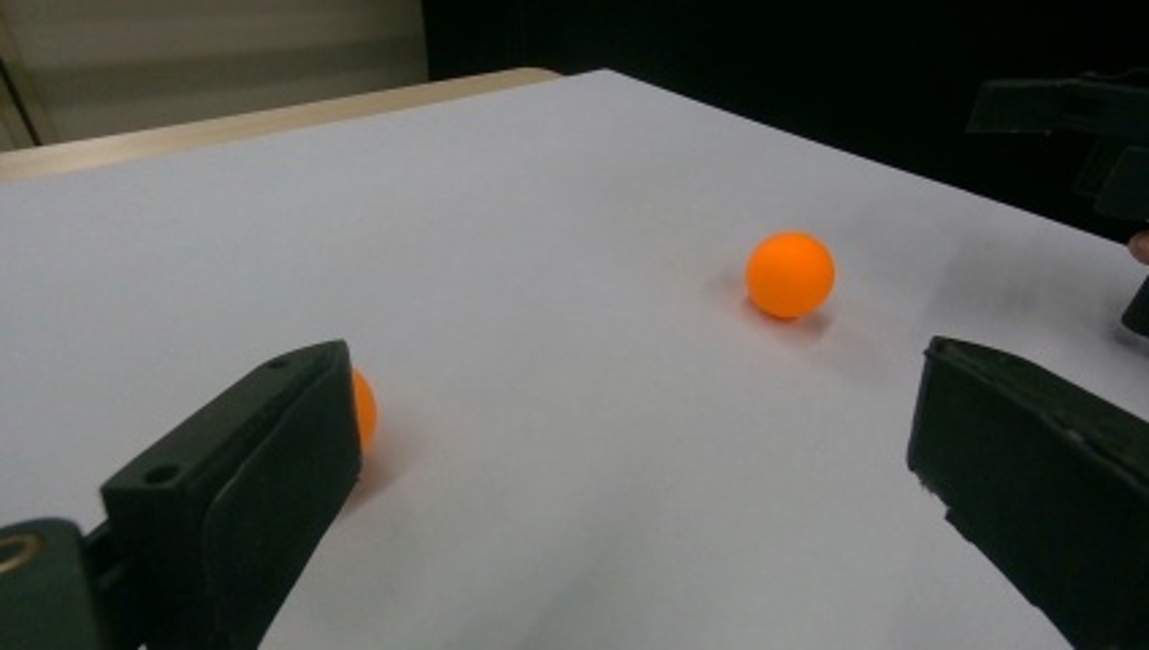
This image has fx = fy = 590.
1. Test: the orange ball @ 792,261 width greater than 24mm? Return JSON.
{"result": true}
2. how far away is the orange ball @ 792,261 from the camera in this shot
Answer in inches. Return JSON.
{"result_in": 10.4}
